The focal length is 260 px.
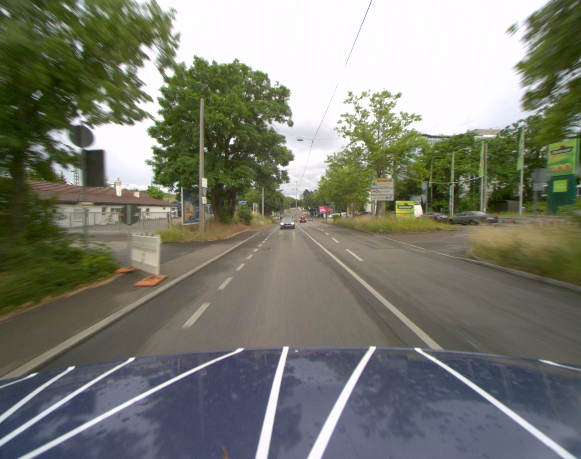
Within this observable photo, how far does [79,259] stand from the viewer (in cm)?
636

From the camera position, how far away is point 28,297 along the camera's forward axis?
4643 mm

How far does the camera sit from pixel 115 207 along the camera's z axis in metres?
30.1

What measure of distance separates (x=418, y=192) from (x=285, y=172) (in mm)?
27156

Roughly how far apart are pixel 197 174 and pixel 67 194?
2009cm

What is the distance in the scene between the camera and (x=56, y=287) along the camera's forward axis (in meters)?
5.23

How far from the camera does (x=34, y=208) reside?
7144 mm

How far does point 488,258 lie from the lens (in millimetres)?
7968

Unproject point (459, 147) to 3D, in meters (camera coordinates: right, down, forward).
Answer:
(25.17, -12.31, 38.28)

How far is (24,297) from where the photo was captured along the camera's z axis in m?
4.58

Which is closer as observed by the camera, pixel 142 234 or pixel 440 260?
pixel 440 260

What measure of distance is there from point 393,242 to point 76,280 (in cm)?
1423

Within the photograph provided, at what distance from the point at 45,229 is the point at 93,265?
1964 mm

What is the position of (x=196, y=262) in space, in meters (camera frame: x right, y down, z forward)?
(-3.49, 1.20, 9.51)

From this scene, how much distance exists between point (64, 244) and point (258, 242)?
1030 centimetres

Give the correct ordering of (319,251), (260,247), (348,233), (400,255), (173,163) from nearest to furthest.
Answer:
1. (400,255)
2. (319,251)
3. (260,247)
4. (173,163)
5. (348,233)

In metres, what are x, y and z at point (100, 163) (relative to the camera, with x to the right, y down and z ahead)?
(-5.03, -1.75, 6.66)

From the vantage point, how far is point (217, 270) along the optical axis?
27.3 ft

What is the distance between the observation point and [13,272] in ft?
16.3

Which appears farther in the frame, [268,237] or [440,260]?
[268,237]

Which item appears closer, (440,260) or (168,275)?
(168,275)

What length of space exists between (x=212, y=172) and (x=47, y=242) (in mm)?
13706

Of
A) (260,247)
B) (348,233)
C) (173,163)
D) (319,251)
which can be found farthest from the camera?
(348,233)
